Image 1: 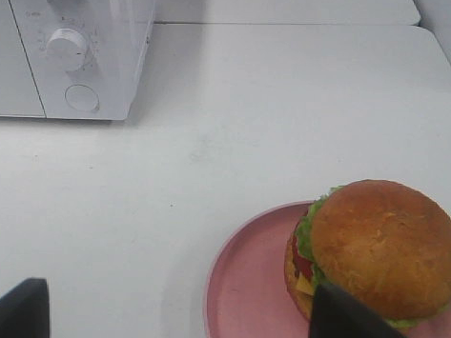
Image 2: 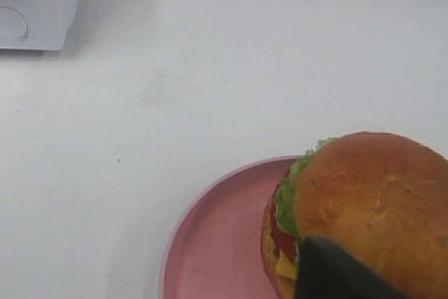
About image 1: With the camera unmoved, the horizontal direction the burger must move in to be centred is left.
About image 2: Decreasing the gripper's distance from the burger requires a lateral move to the right.
